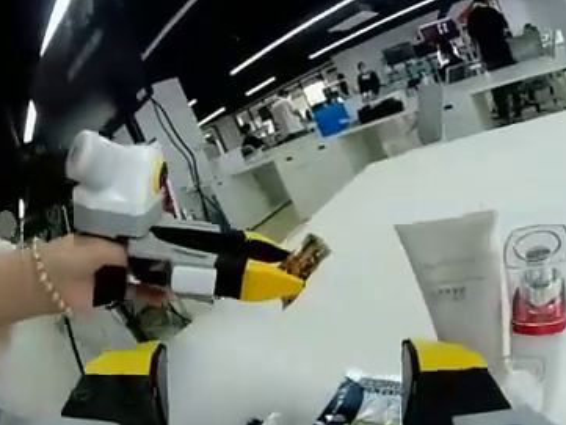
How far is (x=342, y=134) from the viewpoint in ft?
8.84

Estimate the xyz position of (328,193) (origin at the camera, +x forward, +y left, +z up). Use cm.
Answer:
(301.0, -41.5, 17.1)

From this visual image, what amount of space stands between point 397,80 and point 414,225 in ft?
17.55

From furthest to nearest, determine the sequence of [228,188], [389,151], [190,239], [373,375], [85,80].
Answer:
[228,188], [389,151], [85,80], [373,375], [190,239]

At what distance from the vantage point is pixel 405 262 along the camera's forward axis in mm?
500

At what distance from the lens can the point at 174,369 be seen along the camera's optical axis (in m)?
0.49

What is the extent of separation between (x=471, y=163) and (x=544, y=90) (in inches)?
113.01

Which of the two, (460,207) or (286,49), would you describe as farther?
(286,49)

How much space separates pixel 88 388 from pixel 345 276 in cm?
51.2

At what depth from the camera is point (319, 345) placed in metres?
0.41

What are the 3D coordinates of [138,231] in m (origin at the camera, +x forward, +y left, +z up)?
(0.226, 0.105, -0.014)

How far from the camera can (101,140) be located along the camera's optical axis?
0.683ft

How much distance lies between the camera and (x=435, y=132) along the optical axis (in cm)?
189.9

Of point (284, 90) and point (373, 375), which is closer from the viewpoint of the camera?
point (373, 375)

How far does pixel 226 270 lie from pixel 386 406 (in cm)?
20.1

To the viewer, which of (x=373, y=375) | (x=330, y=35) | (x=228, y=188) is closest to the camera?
(x=373, y=375)

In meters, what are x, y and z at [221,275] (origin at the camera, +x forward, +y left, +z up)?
(0.233, 0.044, -0.045)

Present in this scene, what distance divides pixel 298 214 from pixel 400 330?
2993mm

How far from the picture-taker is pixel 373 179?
1017 mm

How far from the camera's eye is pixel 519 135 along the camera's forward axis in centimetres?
74.1

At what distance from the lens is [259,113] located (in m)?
5.23

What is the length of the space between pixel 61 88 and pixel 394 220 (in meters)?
0.89

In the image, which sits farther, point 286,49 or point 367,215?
point 286,49
